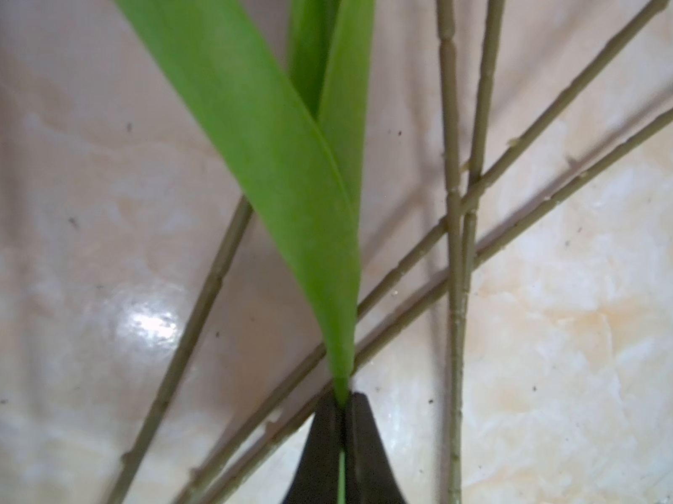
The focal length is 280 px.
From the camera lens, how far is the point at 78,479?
85 millimetres

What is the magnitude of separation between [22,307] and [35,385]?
2.1 cm

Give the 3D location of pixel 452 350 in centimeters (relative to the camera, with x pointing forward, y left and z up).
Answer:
(11.0, -4.5, -3.6)

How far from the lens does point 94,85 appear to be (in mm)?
68

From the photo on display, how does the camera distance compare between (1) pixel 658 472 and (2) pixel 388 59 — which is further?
(1) pixel 658 472

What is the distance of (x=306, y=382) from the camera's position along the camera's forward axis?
97mm

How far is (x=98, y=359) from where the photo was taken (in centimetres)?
8.0

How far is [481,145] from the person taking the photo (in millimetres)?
95

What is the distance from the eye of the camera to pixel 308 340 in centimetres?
9.4

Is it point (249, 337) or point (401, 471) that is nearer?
point (249, 337)

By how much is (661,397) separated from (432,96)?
20.1 centimetres

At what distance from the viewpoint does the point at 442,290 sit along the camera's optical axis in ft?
0.338

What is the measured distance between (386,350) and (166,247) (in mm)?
77

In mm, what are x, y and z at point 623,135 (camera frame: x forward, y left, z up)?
(109, -114, 43)

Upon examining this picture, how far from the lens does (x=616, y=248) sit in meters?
0.121

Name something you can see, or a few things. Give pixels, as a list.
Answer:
- thin leafy green stem (282, 175)

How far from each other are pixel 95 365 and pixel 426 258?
104mm
